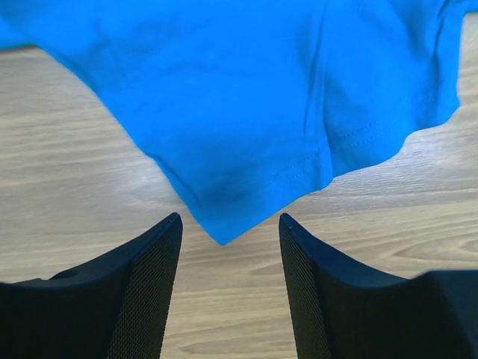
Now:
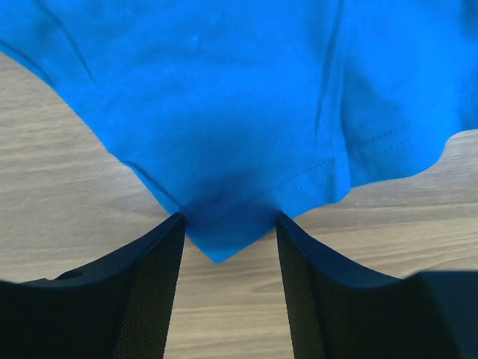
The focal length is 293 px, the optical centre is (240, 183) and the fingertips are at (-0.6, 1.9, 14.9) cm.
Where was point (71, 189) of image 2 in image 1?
[100, 179]
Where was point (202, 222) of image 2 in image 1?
[211, 208]
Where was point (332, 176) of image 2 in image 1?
[318, 167]
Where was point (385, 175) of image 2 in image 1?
[360, 164]
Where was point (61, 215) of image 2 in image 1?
[89, 203]
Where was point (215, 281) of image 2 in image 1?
[219, 264]
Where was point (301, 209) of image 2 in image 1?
[293, 196]
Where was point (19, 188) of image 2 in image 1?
[56, 178]
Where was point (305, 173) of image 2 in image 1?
[296, 165]
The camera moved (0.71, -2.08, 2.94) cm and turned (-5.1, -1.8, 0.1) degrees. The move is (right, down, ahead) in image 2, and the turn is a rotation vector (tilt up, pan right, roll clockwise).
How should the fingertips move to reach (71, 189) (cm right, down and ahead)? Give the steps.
In image 1: (100, 179)
Lens distortion: small
Without the rotation = (100, 179) rotated by (5.1, 1.8, -0.1) degrees = (110, 153)
Shift in x = 110 - 71 = 39 px
Pixels from centre = 110 - 240 = -130 px
Depth = (focal length * move right - pixels from centre * move ahead) / shift = (293 * 0.71 - (-130) * 2.94) / 39 = (208.03 - (-382.2)) / 39 = 590.23 / 39 = 15.1 cm
Right of the camera = (x - centre x) * depth / focal length = (71 - 240) * 15.1 / 293 = -8.7 cm
Down from the camera = (y - centre y) * depth / focal length = (189 - 183) * 15.1 / 293 = 0.3 cm
From the fingertips = (right, down, depth) - fingertips = (-8.7, 0.3, 15.1) - (-0.6, 1.9, 14.9) = (-8.1, -1.6, 0.2) cm
Would the fingertips close on that exact spot? no
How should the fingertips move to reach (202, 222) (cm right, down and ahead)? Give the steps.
In image 1: (211, 208)
Lens distortion: small
Without the rotation = (211, 208) rotated by (5.1, 1.8, -0.1) degrees = (220, 182)
Shift in y = 182 - 222 = -40 px
Pixels from centre = 182 - 183 = -1 px
Depth = (focal length * move down - pixels from centre * move ahead) / shift = (293 * (-2.08) - (-1) * 2.94) / (-40) = (-609.44 - (-2.94)) / (-40) = -606.5 / (-40) = 15.2 cm
Right of the camera = (x - centre x) * depth / focal length = (202 - 240) * 15.2 / 293 = -2.0 cm
Down from the camera = (y - centre y) * depth / focal length = (222 - 183) * 15.2 / 293 = 2.0 cm
From the fingertips = (right, down, depth) - fingertips = (-2.0, 2.0, 15.2) - (-0.6, 1.9, 14.9) = (-1.4, 0.1, 0.3) cm
Would the fingertips close on that exact spot? yes
